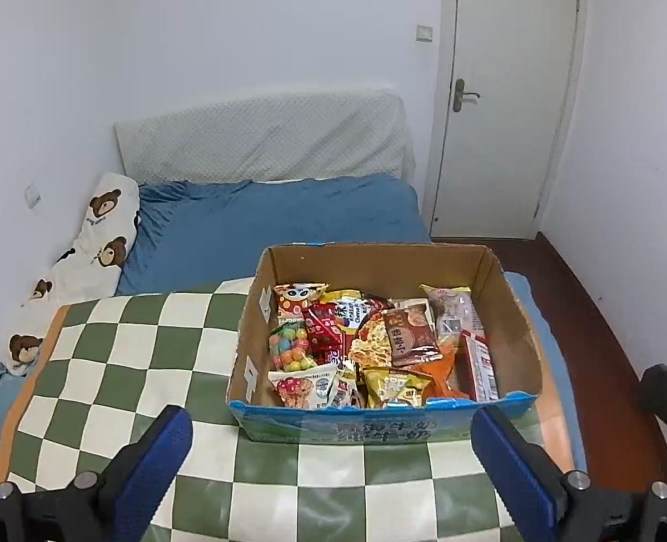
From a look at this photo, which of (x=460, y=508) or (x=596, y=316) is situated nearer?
(x=460, y=508)

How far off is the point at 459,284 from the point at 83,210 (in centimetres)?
155.1

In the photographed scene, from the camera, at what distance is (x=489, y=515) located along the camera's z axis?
0.280m

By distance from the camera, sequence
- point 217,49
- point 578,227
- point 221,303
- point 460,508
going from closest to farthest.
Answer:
point 460,508
point 221,303
point 217,49
point 578,227

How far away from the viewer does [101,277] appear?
104.7cm

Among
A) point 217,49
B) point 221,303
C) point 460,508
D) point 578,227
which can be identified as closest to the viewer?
point 460,508

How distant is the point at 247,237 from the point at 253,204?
0.254 meters

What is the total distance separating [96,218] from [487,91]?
6.575ft

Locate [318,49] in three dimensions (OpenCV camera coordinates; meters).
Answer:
(-0.069, -1.078, 1.395)

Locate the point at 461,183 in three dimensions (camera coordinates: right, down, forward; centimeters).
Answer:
(75.7, -53.7, 188.8)

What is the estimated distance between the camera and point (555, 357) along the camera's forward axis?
437mm

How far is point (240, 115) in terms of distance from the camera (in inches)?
59.94

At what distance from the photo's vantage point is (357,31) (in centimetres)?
134.7

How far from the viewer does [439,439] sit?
1.158 ft

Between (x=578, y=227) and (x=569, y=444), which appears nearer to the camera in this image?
(x=569, y=444)

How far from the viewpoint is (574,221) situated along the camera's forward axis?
1.720 m

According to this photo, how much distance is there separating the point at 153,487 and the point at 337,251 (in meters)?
0.419

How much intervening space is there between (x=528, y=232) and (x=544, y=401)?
6.966 feet

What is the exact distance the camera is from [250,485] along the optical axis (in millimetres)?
324

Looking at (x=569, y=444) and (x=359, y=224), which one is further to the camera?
(x=359, y=224)

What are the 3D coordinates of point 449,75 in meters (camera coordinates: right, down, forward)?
(0.589, -1.025, 1.486)

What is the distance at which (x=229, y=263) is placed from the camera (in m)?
1.192

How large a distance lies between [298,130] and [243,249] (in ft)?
2.375
